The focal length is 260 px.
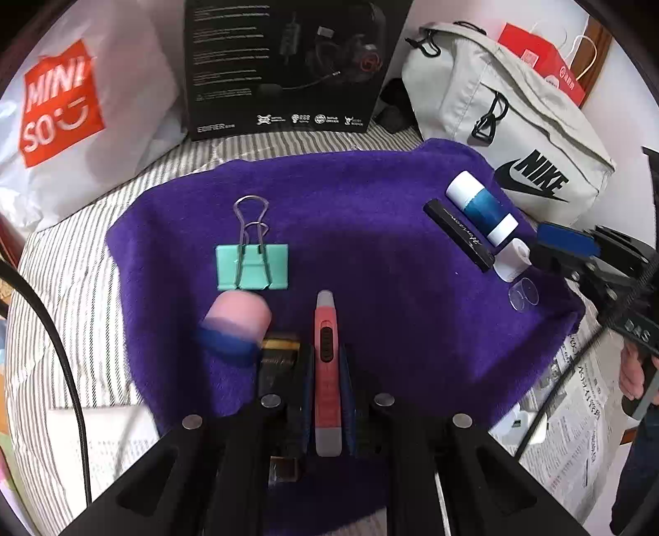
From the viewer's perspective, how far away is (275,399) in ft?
0.246

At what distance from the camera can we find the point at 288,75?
196 millimetres

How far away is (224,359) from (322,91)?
26.3cm

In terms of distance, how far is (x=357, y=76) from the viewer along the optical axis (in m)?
0.216

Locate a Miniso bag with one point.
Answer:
[64,102]

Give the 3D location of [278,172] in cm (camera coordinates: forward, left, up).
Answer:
(16.8, 3.5, 6.8)

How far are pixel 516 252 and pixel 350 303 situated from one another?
0.155m

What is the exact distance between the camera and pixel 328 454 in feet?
0.285

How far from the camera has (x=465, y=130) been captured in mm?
226

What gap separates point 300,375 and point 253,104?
25.3 cm

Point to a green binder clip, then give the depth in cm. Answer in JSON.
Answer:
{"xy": [251, 266], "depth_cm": 14.0}

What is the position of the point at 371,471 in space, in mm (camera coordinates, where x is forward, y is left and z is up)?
(101, -23, -106)

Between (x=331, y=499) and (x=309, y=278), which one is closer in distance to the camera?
(x=331, y=499)

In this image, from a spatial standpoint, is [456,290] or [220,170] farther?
[456,290]

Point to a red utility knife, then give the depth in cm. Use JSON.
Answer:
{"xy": [326, 343], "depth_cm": 11.6}

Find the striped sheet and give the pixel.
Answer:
(73, 256)

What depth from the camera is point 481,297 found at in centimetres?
17.8

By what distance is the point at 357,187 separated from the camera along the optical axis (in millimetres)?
201

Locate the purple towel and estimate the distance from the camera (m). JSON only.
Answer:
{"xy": [371, 198], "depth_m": 0.207}

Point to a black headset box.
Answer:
(288, 65)

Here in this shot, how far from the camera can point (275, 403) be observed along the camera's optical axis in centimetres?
7.3

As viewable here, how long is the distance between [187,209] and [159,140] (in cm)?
12.4

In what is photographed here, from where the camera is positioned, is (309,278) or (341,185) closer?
(309,278)
